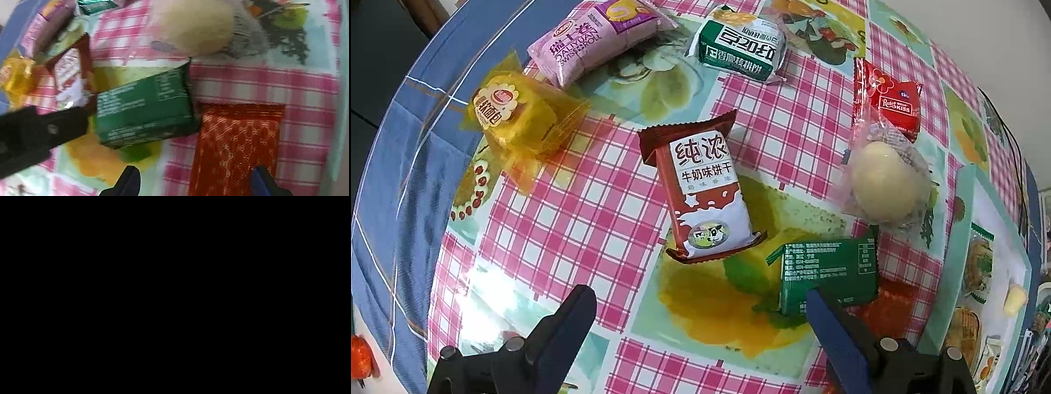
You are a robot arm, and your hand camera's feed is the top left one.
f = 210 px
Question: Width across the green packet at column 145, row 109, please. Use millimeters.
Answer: Approximately 45 mm.

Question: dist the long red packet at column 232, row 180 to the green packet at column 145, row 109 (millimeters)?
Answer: Approximately 73 mm.

